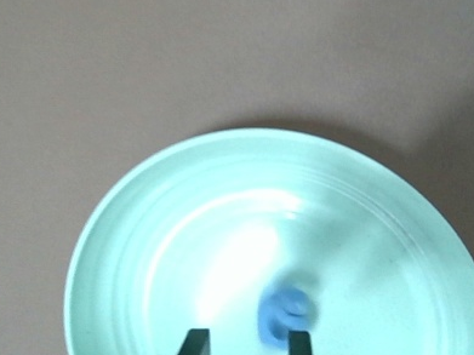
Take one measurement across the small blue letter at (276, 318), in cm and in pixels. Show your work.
Actual span ~ 3.2 cm
Opposite edges: (258, 334), (307, 294)
Span in the image = sqrt((307 - 258)**2 + (334 - 294)**2) = 63 px
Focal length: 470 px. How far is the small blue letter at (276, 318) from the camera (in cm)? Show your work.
Distance = focal length * actual span / span in the image = 470 * 3.2 / 63 = 23.9 cm
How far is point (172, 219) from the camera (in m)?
0.23
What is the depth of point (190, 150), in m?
0.21
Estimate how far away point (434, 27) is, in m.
0.20
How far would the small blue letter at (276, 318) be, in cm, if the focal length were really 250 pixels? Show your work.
Distance = focal length * actual span / span in the image = 250 * 3.2 / 63 = 12.7 cm
